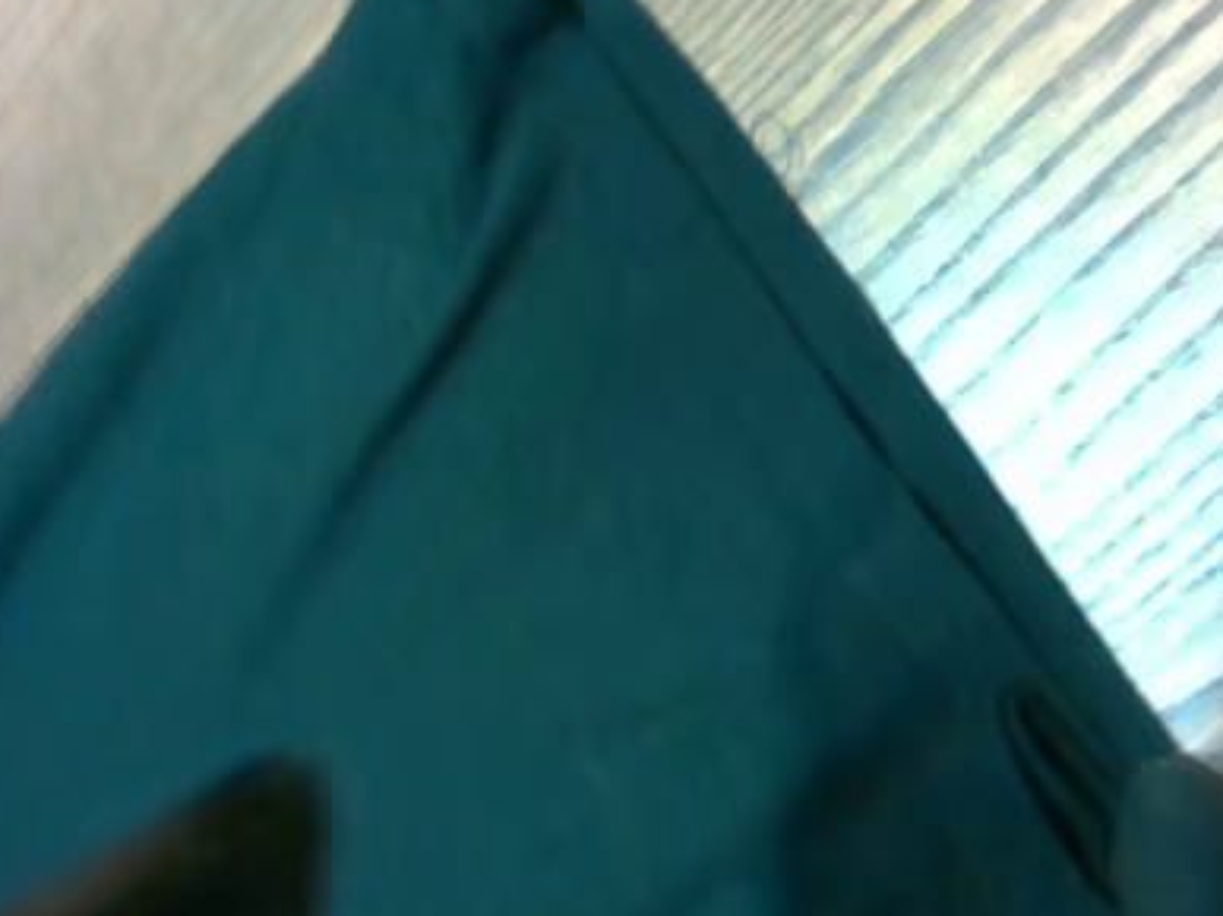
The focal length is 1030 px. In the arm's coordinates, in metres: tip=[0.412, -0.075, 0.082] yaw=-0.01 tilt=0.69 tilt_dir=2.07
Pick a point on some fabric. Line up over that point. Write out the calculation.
Fabric: at (472, 500)
Spot straight below the gripper: (919, 708)
Offset right in the image ≈ -0.095 m
Offset up in the image ≈ 0.038 m
Image right, in the arm's axes = (cos(yaw), sin(yaw)) = (cos(-0.01), sin(-0.01)) = (1.000, -0.010)
Image up, in the arm's axes = (-sin(yaw), cos(yaw)) = (0.010, 1.000)
Move = offset right × image right + offset up × image up = -0.095 × (1.000, -0.010) + 0.038 × (0.010, 1.000) = (-0.095, 0.039) m
New position = tip + move = (0.412, -0.075) + (-0.095, 0.039) = (0.317, -0.036) m
Distance to move = √((-0.095)² + 0.039²) = 0.103 m
Lined up before the move (within 0.02 m)? 0.103 ≥ 0.02, so no
